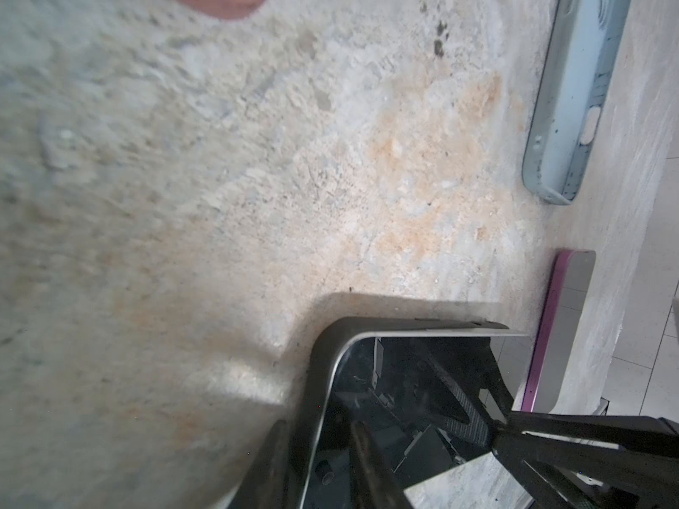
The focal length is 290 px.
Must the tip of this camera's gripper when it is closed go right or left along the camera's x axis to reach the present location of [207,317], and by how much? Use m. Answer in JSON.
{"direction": "left", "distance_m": 0.028}

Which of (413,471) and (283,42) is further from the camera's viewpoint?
(413,471)

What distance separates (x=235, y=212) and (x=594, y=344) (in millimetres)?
513

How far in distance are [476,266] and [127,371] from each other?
158mm

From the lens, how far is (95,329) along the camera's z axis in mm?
57

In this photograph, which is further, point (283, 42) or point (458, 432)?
point (458, 432)

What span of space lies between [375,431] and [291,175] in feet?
0.297

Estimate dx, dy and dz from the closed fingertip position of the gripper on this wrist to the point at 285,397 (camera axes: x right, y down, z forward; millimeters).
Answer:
(-11, -12, 1)

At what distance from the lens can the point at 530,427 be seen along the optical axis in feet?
0.572

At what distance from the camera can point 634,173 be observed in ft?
1.181

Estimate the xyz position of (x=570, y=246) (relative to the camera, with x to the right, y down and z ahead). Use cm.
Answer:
(19.8, -0.5, 26.0)

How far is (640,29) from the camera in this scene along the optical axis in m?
0.269

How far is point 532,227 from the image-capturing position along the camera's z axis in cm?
19.9

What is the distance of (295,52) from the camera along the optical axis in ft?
0.256

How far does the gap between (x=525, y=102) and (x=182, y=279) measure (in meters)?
0.186

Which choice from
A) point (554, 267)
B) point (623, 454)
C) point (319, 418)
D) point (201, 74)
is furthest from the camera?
point (554, 267)

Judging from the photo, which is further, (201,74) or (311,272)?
(311,272)

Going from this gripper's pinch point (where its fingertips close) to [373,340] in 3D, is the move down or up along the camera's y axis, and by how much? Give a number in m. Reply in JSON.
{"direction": "up", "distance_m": 0.029}

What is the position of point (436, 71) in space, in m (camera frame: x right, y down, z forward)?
(0.036, -0.065, 0.115)

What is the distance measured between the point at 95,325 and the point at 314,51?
8.4 centimetres

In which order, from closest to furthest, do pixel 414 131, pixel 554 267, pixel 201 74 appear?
pixel 201 74 → pixel 414 131 → pixel 554 267

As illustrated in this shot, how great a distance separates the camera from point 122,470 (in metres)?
0.064

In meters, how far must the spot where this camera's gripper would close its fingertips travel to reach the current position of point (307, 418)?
0.007

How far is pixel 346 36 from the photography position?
0.287ft

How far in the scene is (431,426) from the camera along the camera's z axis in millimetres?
128

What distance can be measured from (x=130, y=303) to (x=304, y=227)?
4.8 centimetres

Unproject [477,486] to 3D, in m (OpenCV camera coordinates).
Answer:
(0.106, 0.168, 0.217)
